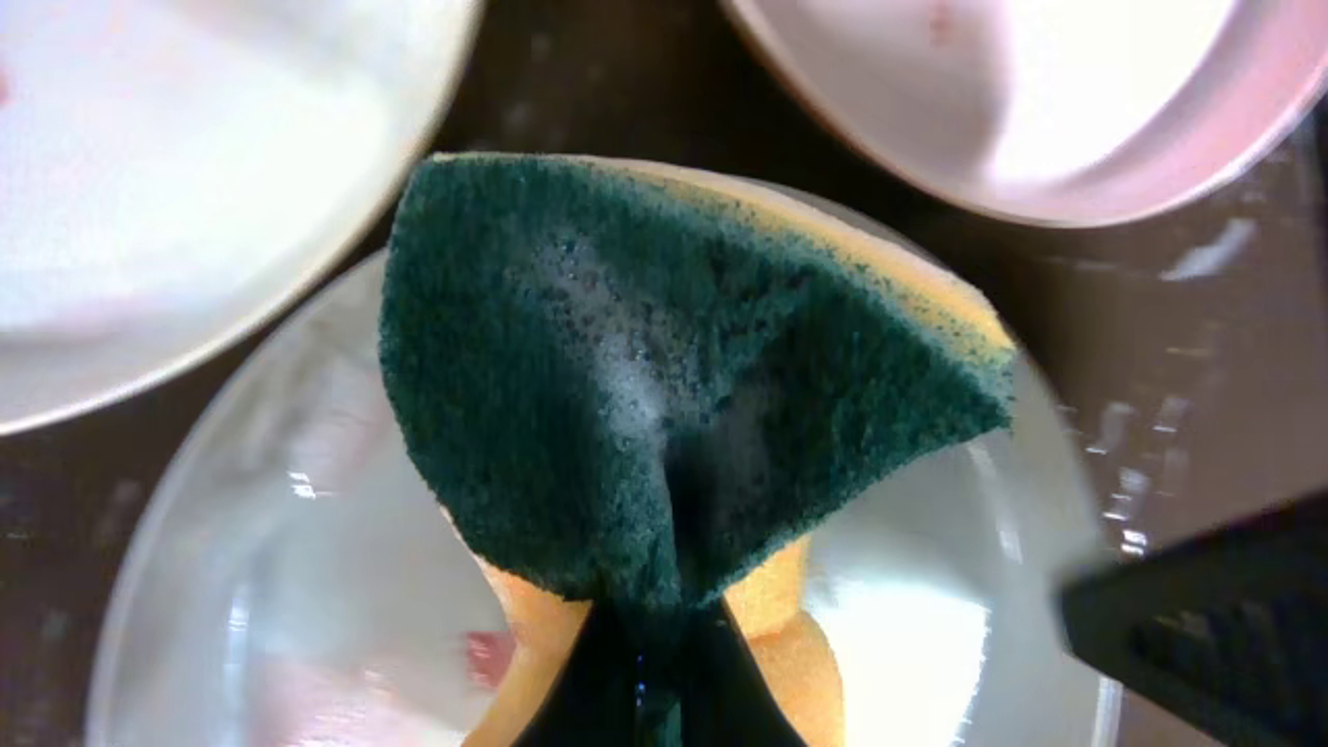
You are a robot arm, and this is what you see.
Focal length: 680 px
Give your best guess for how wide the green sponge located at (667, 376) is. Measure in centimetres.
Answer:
6.6 cm
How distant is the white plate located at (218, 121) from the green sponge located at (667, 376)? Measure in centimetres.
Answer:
9.8 cm
